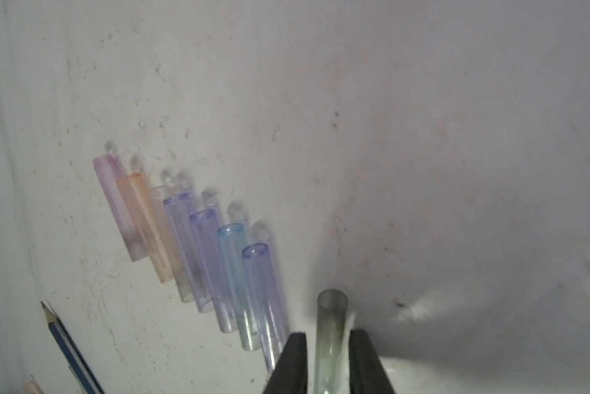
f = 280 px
1. What does the arm have to do, in the gripper's frame, to bring its fingertips to the translucent cover near (109, 171)? A rough figure will do.
The move is 10 cm to the left, 4 cm up and 6 cm forward.
